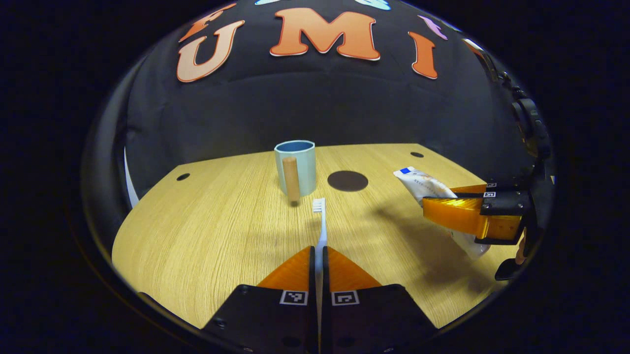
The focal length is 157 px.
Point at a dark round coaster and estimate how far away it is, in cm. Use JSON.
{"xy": [347, 180], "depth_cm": 39.1}
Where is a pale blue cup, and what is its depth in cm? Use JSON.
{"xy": [301, 166], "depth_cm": 30.2}
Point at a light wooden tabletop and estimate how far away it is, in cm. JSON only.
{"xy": [221, 230], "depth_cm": 25.4}
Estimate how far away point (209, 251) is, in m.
0.207
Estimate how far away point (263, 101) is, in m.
0.447
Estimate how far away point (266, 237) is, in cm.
24.7
